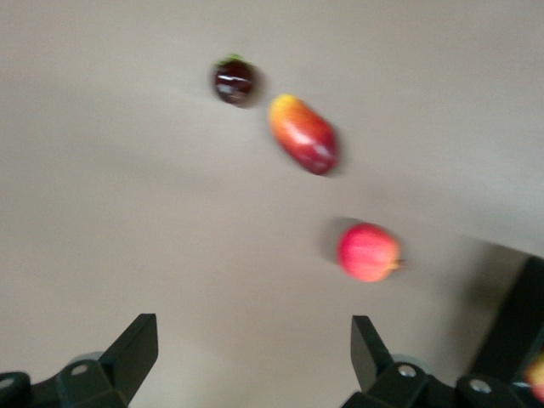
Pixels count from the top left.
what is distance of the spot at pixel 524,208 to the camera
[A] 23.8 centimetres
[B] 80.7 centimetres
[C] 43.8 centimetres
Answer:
C
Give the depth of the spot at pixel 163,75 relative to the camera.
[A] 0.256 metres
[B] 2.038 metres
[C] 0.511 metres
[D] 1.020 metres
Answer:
C
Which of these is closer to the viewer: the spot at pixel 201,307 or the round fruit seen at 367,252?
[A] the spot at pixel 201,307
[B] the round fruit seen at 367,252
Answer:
B
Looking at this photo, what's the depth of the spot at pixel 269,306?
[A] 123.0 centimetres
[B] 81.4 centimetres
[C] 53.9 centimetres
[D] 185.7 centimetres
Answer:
C
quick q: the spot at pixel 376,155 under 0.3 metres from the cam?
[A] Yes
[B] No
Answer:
B
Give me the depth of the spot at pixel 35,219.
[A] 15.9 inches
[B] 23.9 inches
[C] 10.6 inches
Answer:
B
